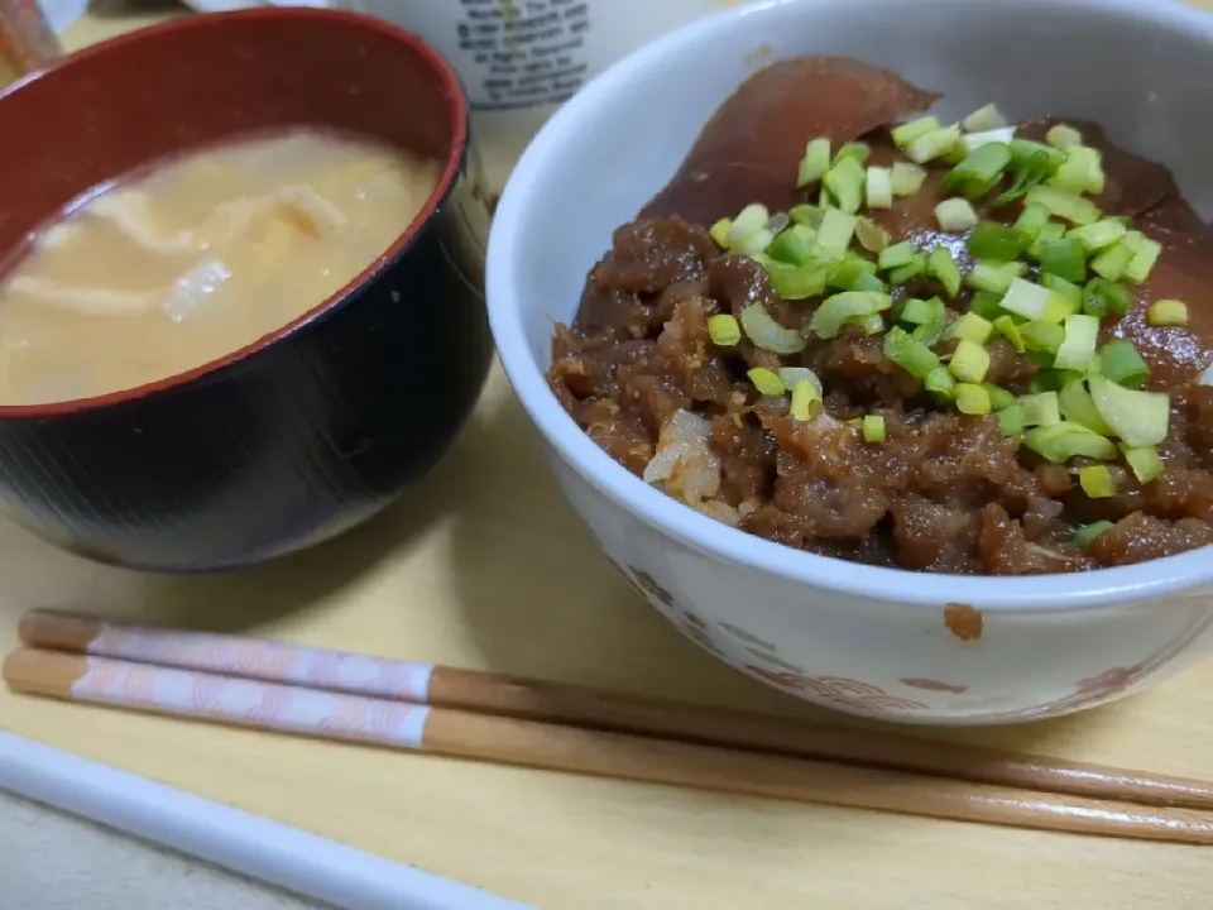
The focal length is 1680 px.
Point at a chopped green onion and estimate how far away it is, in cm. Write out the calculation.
Location: (1068, 442)
Edges: (1024, 437), (1115, 448)
Apparent size = sqrt((1115 - 1024)^2 + (448 - 437)^2) = 92 px
Actual size ≈ 1.5 cm
Depth = focal length * actual size / apparent size = 1680 * 1.5 / 92 = 27.4 cm
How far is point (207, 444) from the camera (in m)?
0.287
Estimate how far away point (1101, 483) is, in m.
0.269
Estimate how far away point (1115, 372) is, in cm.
28.4
